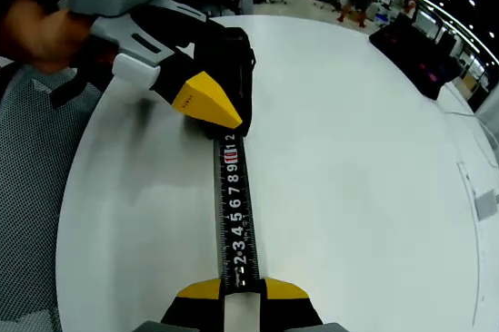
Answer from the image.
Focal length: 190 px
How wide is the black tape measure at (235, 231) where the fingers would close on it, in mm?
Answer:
23 mm
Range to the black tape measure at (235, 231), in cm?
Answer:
12 cm
